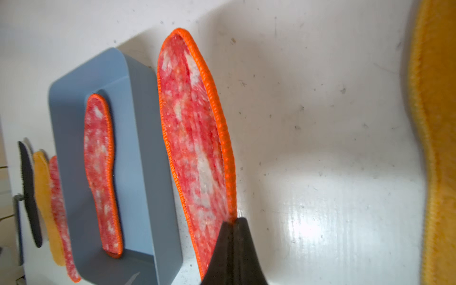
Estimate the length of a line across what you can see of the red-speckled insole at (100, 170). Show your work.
Real size ~ 22.9 cm
Edge pixels: (94, 94), (108, 253)
Apparent size = sqrt((108 - 94)**2 + (253 - 94)**2) = 160 px
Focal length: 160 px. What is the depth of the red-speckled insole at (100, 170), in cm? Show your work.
Distance from the camera = focal length * real size / apparent size = 160 * 22.9 / 160 = 22.9 cm
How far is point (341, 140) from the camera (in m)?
0.126
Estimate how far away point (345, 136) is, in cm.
12.5
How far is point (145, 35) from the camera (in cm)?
19.7
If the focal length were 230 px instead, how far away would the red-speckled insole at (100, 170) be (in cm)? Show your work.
Distance from the camera = focal length * real size / apparent size = 230 * 22.9 / 160 = 32.9 cm
